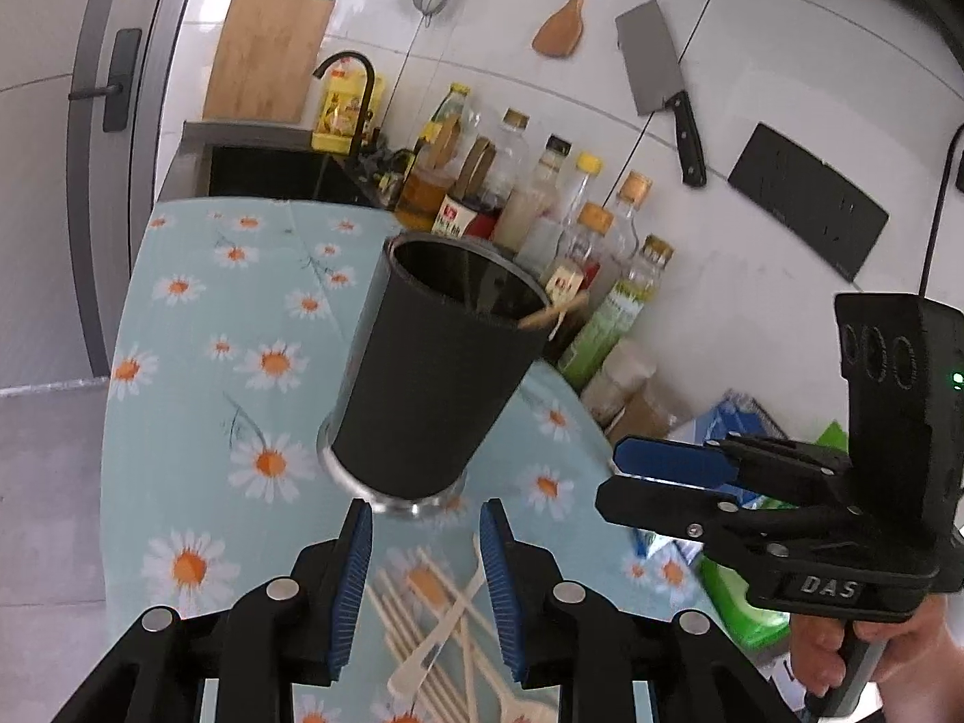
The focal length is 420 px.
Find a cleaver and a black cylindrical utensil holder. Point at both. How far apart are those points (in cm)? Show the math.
Cleaver: pixel (664, 81), depth ~ 33.4 cm
Black cylindrical utensil holder: pixel (439, 349), depth ~ 20.5 cm
Gap across the image ~ 45.9 cm
Depth gap = 33.4 - 20.5 = 12.9 cm
Total distance = sqrt(gap across the image**2 + depth gap**2) = sqrt(45.9**2 + 12.9**2) = 47.7 cm
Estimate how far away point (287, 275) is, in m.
0.457
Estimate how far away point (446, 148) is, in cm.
58.7
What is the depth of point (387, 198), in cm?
73.2
